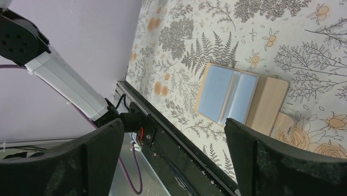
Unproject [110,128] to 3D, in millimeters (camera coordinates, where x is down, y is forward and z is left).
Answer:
(19, 118, 44)

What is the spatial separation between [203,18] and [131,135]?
448mm

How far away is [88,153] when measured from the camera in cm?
8.9

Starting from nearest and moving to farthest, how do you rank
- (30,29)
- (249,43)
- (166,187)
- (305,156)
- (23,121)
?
(305,156), (249,43), (30,29), (166,187), (23,121)

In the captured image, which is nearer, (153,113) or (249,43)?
(249,43)

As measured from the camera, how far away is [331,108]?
0.199m

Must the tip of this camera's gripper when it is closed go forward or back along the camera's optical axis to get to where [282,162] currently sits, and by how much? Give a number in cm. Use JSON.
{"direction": "back", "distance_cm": 8.1}

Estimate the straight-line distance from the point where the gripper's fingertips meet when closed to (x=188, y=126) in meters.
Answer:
0.250

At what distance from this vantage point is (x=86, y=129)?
0.811 metres

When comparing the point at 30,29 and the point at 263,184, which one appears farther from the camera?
the point at 30,29

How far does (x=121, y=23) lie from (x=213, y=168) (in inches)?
25.52

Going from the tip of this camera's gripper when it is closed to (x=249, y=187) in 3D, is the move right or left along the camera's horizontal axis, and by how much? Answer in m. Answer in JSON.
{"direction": "right", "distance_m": 0.043}

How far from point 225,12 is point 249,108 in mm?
188

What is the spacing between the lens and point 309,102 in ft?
0.709

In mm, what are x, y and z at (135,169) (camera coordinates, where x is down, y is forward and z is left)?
(232, 587, 134)

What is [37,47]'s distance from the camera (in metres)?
0.322

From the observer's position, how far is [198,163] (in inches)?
14.36

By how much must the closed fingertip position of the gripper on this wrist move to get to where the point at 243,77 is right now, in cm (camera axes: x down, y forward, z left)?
(-5.5, 13.1, -11.0)

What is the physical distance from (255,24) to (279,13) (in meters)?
0.037

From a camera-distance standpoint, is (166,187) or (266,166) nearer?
(266,166)

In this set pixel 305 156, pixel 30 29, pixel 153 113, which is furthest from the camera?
pixel 153 113

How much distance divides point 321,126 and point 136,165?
0.497 meters

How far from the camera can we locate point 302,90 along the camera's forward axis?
223 millimetres

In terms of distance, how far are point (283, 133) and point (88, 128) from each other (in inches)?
31.23

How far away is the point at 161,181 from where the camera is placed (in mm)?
461

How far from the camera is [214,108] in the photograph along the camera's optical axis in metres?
0.321

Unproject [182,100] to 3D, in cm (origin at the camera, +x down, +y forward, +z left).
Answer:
(0.0, 41.7, -1.8)
